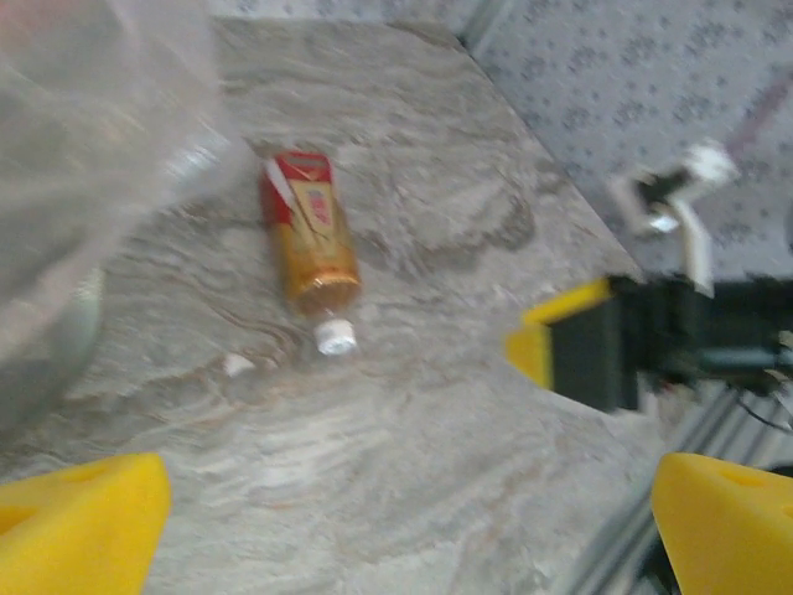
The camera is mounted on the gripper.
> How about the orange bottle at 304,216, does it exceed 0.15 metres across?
No
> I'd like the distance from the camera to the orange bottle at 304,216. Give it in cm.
40.3 centimetres
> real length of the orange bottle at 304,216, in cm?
18.4 centimetres
